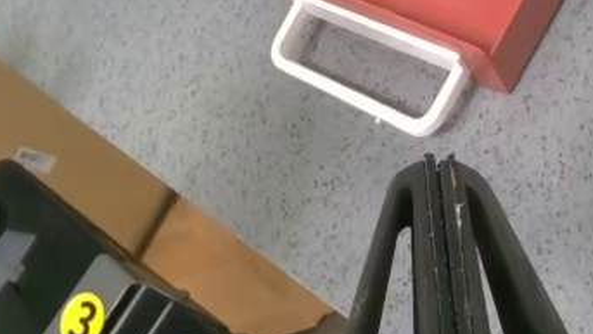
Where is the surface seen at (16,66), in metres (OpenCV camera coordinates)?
(-0.290, -0.104, 0.656)

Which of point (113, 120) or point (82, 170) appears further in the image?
point (82, 170)

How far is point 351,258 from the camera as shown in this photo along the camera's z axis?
1.259 feet

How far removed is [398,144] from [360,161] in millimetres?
31

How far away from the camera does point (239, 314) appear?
1350 millimetres

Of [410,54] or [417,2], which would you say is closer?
[410,54]

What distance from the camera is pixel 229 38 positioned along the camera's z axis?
50.5 centimetres

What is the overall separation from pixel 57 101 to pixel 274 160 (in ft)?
0.90

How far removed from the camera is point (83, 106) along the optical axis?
0.58 metres

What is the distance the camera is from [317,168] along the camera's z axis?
42.0cm

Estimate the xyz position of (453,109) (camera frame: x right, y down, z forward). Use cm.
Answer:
(10.8, -3.9, 37.5)

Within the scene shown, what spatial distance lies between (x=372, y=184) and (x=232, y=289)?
105.0 cm

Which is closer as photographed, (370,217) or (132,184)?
(370,217)

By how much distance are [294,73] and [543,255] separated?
21.4 cm

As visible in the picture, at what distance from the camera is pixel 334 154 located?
0.42m

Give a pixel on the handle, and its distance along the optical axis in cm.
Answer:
(369, 63), 42.2 cm

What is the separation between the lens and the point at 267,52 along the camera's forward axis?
477mm

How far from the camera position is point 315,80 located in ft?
1.33
